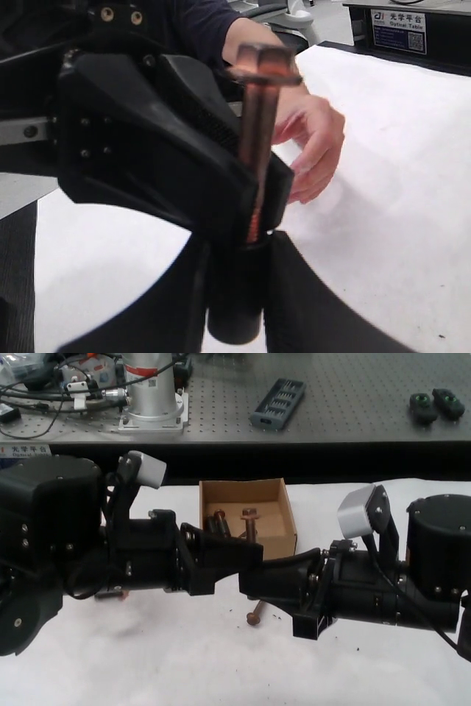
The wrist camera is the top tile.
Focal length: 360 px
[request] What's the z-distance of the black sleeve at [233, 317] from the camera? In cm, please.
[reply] Its depth is about 10.8 centimetres.
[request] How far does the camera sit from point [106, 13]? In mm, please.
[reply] Its depth is about 136 millimetres.
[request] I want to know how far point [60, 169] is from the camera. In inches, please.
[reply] It's about 4.8 inches away.
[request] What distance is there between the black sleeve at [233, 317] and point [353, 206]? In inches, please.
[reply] Around 11.2 inches, point to point.
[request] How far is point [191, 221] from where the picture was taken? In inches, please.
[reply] Somewhere near 4.2 inches.
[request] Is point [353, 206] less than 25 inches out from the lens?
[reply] yep
